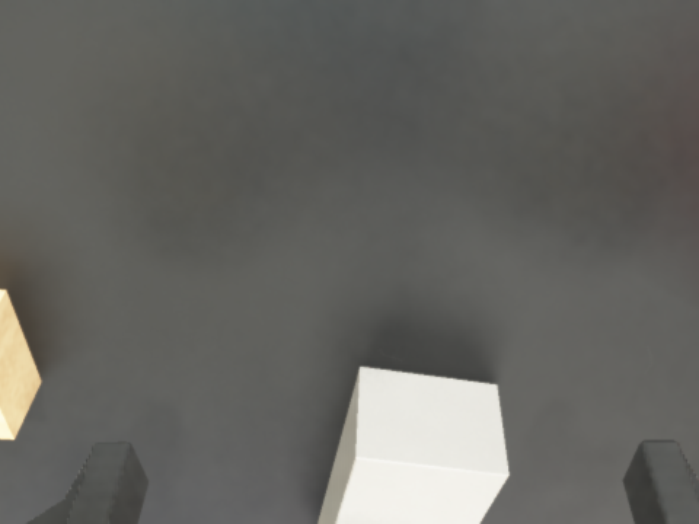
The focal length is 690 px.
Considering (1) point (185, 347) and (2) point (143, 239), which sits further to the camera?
(1) point (185, 347)

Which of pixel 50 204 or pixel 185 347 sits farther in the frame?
pixel 185 347

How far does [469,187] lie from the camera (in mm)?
118

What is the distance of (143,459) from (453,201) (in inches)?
4.50

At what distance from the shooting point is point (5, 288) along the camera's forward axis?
5.57 inches

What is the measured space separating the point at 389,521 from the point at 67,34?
0.116 meters

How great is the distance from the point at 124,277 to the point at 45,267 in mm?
15

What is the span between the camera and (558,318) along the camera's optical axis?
0.140m

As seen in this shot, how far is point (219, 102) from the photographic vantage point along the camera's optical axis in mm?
110

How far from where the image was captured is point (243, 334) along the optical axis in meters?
0.147

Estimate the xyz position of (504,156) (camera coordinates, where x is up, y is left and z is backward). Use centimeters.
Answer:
(1.8, -2.6, -11.4)

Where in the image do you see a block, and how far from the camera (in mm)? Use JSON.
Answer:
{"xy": [417, 451], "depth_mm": 139}

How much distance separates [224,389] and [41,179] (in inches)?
2.50

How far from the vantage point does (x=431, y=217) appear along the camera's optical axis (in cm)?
12.3

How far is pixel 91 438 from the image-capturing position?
0.178m

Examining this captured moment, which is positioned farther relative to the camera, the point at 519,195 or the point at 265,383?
the point at 265,383

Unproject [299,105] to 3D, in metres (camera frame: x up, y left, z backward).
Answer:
(0.025, 0.008, -0.109)

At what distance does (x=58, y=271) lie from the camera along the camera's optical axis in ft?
0.451
